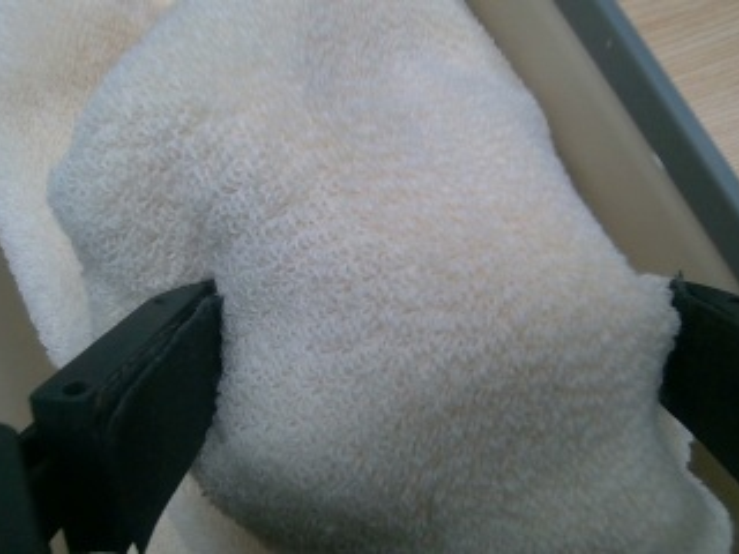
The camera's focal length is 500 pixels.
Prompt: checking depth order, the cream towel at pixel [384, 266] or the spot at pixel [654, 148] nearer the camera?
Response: The cream towel at pixel [384, 266] is the nearer one.

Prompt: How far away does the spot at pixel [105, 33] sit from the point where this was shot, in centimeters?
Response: About 12.2 centimeters from the camera.

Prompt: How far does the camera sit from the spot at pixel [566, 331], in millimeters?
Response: It's roughly 78 millimeters from the lens.

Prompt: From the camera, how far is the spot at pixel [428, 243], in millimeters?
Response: Close to 83 millimeters.

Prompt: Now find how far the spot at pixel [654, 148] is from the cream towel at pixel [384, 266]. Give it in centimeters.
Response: Around 7.6 centimeters.

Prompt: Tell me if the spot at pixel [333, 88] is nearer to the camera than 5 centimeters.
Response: No

